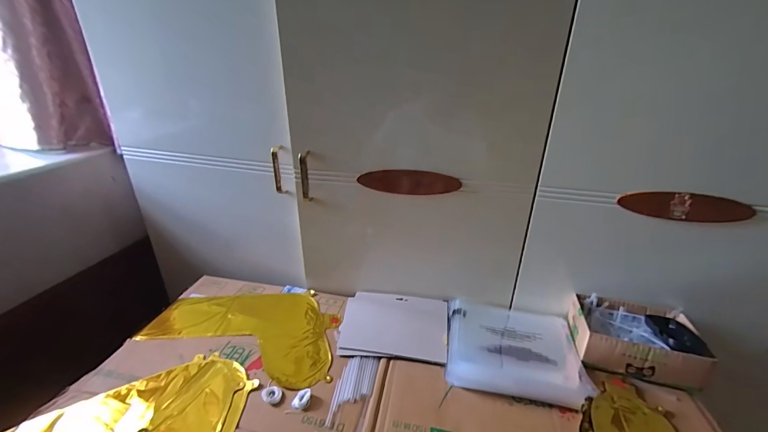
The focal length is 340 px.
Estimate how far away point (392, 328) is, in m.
0.685
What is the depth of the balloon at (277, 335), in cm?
68.8
